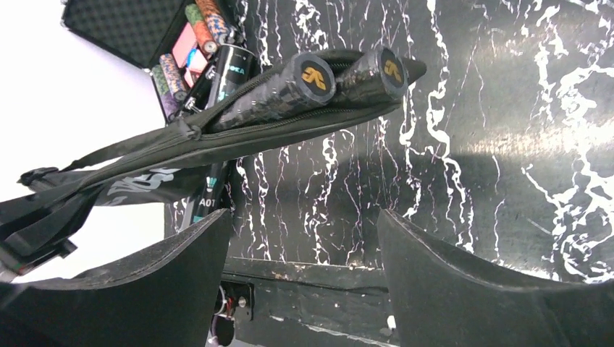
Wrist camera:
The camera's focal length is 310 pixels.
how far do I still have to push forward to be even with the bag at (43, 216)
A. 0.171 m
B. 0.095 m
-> B
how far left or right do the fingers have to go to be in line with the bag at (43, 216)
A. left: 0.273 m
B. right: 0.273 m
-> A
